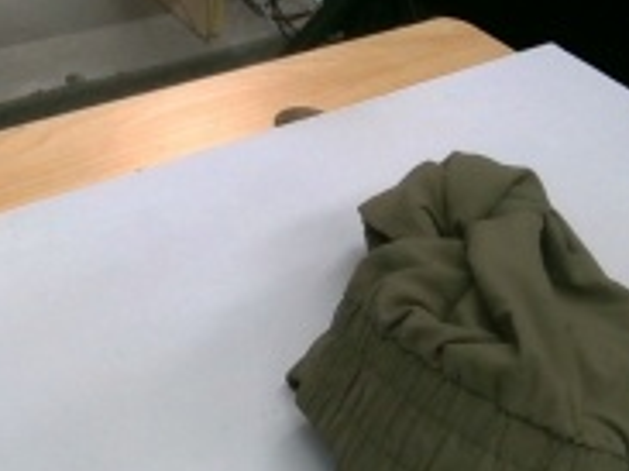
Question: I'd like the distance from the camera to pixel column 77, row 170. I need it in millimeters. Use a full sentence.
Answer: Looking through the camera, pixel column 77, row 170 is about 453 millimeters away.

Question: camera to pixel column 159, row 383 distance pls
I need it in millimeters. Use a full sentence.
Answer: From the lens, pixel column 159, row 383 is about 331 millimeters away.

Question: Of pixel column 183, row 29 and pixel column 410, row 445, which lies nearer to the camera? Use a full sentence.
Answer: When pixel column 183, row 29 and pixel column 410, row 445 are compared by distance to the camera, the closer is pixel column 410, row 445.

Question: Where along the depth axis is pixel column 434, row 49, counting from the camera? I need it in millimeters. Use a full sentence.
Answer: From the viewpoint of this photo, pixel column 434, row 49 is 656 millimeters away.

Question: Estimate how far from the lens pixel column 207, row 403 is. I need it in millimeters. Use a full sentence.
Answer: The camera sees pixel column 207, row 403 at a depth of 329 millimeters.

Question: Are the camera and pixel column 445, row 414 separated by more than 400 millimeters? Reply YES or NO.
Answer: NO

